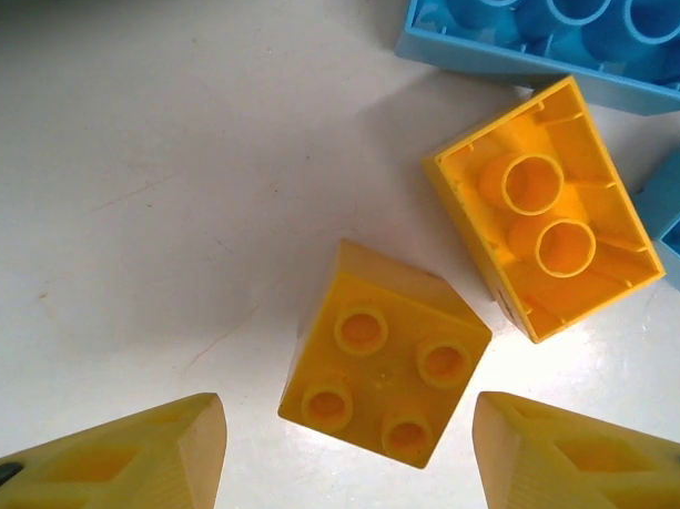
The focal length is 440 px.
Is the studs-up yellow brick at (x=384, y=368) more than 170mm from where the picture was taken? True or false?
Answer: false
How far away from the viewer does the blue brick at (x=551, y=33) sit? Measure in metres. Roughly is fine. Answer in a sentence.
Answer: The blue brick at (x=551, y=33) has a depth from the camera of 0.09m.
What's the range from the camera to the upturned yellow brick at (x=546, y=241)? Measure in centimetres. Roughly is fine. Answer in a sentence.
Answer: The upturned yellow brick at (x=546, y=241) sits 10cm from the camera.
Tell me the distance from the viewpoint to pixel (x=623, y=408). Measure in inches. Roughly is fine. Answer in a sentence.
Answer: The depth of pixel (x=623, y=408) is 5in.
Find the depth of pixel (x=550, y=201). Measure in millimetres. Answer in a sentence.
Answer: The z-distance from the camera to pixel (x=550, y=201) is 91mm.
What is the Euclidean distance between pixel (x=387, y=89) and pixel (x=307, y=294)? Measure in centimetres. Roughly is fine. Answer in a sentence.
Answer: Taking depth into account, pixel (x=387, y=89) and pixel (x=307, y=294) are 6cm apart.
